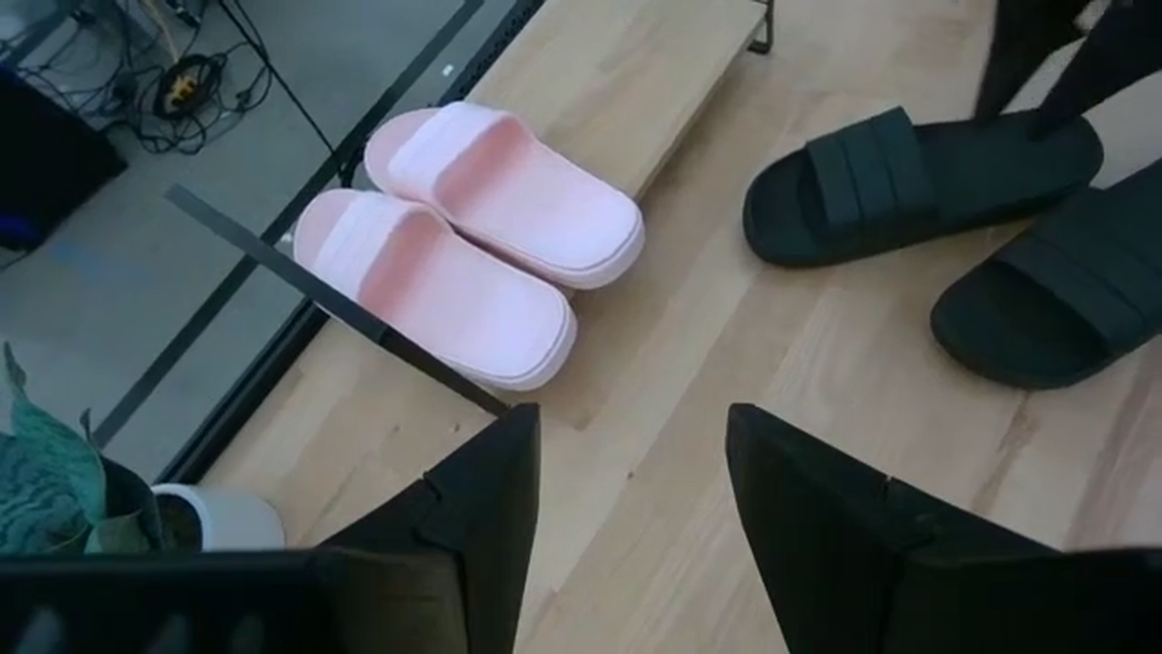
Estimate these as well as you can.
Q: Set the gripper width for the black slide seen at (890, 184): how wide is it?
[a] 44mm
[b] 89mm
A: b
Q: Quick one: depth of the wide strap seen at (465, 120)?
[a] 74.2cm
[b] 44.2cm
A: b
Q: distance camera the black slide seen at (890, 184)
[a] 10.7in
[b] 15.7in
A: b
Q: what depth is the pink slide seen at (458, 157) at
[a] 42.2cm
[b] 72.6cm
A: a
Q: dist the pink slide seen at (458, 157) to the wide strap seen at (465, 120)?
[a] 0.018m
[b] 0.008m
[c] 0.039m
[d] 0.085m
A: c
